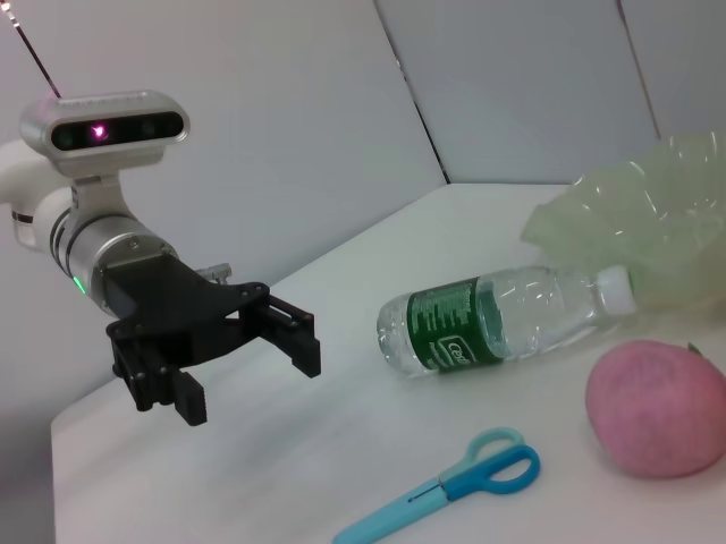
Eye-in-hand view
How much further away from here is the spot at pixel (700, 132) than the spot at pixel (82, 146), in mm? I'd say 186 mm.
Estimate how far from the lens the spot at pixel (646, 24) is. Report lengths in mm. It's about 574 mm away.
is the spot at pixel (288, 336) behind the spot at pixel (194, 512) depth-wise no
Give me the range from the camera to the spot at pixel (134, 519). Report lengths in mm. Depth: 515 mm.
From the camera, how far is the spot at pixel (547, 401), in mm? That's 426 mm.
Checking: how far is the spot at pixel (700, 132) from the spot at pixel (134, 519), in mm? Roughly 548 mm.
